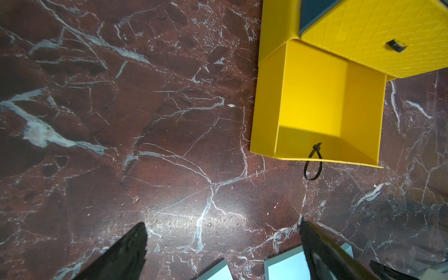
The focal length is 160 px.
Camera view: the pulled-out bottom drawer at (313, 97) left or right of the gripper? Right
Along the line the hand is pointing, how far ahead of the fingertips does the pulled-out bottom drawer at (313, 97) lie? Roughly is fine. 0.20 meters
